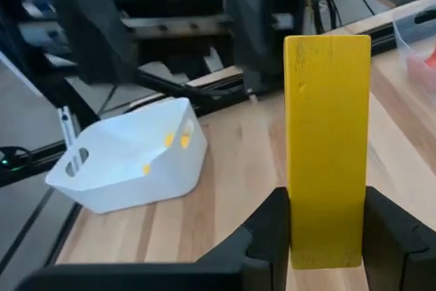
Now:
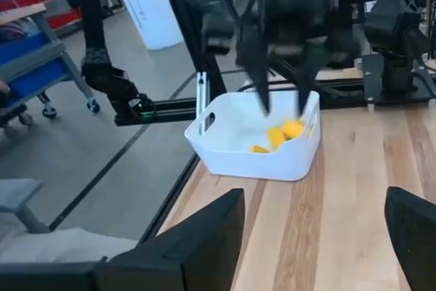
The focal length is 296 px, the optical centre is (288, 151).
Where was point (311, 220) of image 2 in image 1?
[205, 229]
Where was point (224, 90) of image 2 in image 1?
[98, 120]
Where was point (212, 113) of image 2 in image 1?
[81, 149]
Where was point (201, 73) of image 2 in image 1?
[63, 109]
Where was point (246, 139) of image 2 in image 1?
[129, 164]
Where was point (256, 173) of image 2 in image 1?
[143, 199]
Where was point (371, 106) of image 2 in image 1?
[253, 97]
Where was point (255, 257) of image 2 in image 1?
hidden
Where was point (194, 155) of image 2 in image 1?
[77, 199]
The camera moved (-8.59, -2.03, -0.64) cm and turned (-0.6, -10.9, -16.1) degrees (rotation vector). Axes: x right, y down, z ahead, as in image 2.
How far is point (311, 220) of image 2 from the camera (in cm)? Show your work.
Match in image 1: (205, 229)
Lens distortion: small
With the camera's turn undone = (205, 229) rotated by (0.6, 10.9, 16.1) degrees = (246, 205)
Disparity in x = 246 - 311 = -65 px
Pixels from centre = 246 - 288 = -42 px
Depth = (focal length * move right - pixels from centre * move ahead) / disparity = (296 * (-8.59) - (-42) * (-0.64)) / (-65) = (-2542.64 - 26.88) / (-65) = -2569.52 / (-65) = 39.5 cm
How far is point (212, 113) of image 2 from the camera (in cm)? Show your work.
Match in image 1: (81, 149)
Lens distortion: small
With the camera's turn undone = (81, 149) rotated by (0.6, 10.9, 16.1) degrees = (163, 102)
Disparity in x = 163 - 212 = -49 px
Pixels from centre = 163 - 288 = -125 px
Depth = (focal length * move right - pixels from centre * move ahead) / disparity = (296 * (-8.59) - (-125) * (-0.64)) / (-49) = (-2542.64 - 80) / (-49) = -2622.64 / (-49) = 53.5 cm
